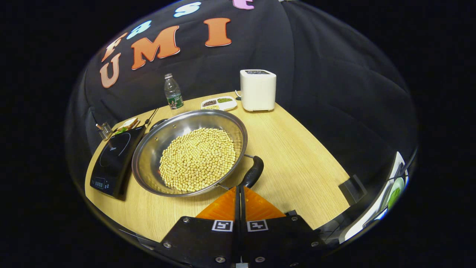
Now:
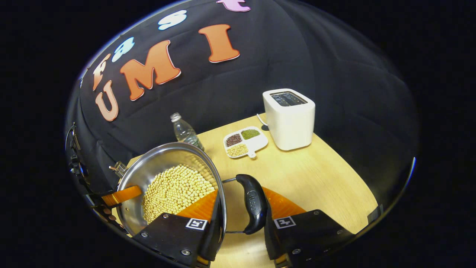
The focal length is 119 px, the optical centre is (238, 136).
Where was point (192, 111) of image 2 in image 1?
[181, 81]
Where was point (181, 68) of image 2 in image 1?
[181, 47]
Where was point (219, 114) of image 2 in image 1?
[203, 88]
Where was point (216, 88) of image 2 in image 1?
[205, 66]
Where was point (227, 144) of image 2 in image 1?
[204, 105]
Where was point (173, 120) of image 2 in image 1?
[166, 77]
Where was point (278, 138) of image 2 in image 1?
[244, 100]
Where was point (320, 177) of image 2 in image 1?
[276, 130]
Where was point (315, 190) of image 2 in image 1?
[270, 138]
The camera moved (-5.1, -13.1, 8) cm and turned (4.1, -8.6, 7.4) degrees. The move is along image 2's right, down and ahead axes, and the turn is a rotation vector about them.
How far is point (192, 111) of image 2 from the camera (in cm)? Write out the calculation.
In image 1: (181, 81)
Lens distortion: too large to triangulate
Depth by eye ≈ 61.3 cm
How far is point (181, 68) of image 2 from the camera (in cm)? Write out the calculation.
In image 1: (181, 47)
Lens distortion: too large to triangulate
Depth by eye ≈ 45.4 cm
